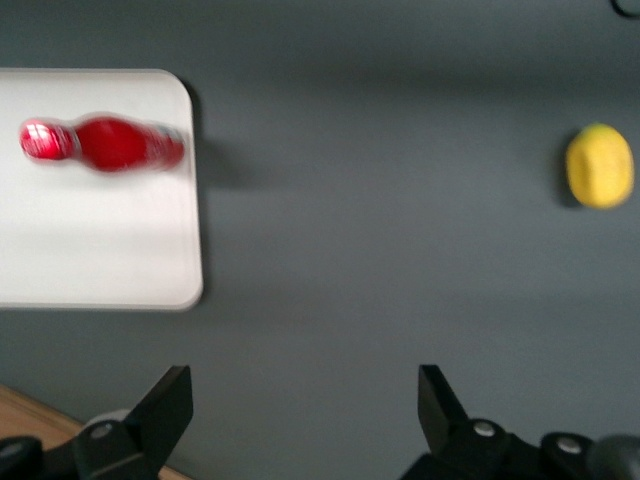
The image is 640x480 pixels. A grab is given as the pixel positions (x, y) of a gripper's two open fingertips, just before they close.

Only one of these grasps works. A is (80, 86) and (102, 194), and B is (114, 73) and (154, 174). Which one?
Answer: A

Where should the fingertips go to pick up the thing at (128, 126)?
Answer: [[45, 103], [107, 178]]

